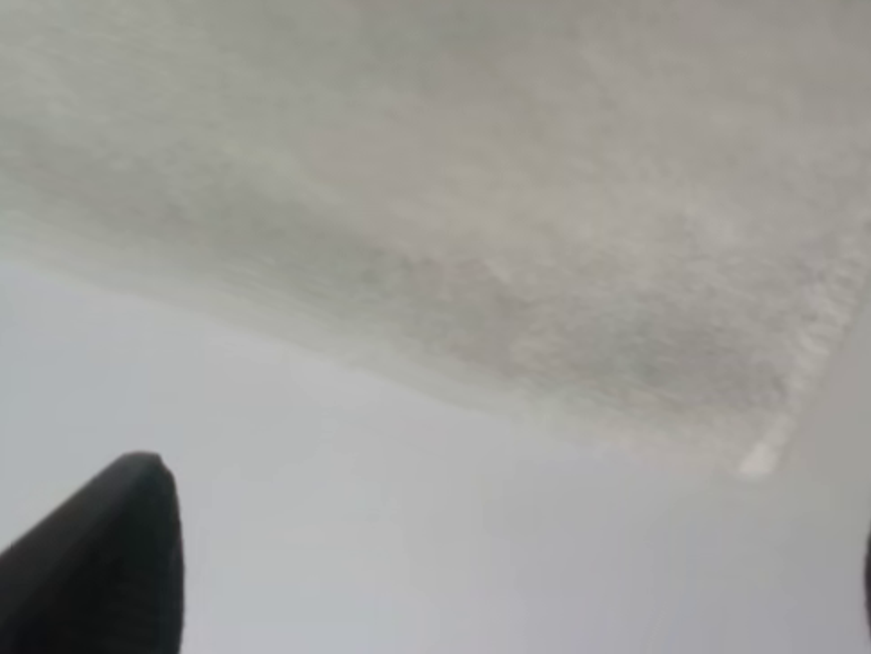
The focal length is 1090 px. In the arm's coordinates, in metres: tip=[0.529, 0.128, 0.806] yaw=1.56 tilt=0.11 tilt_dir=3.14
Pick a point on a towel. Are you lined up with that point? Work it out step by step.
Towel: at (437, 97)
Going straight down, the gripper lands at: (498, 284)
Error right in the image ≈ -0.009 m
Error up in the image ≈ 0.033 m
Image right, in the arm's axes = (cos(yaw), sin(yaw)) = (cos(1.56), sin(1.56)) = (0.011, 1.000)
Image up, in the arm's axes = (-sin(yaw), cos(yaw)) = (-1.000, 0.011)
Move = error right * image right + error up * image up = -0.009 * (0.011, 1.000) + 0.033 * (-1.000, 0.011) = (-0.033, -0.009) m
Target = tip + move = (0.529, 0.128) + (-0.033, -0.009) = (0.496, 0.119) m
Length of the move = sqrt((-0.033)^2 + (-0.009)^2) = 0.034 m
Lined up (within 0.02 m)? 0.034 >= 0.02, so no
